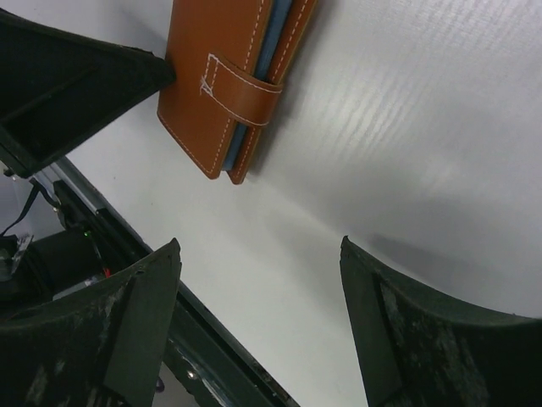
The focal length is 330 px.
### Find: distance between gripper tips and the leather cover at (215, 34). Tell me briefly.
Close to 9.7 cm.

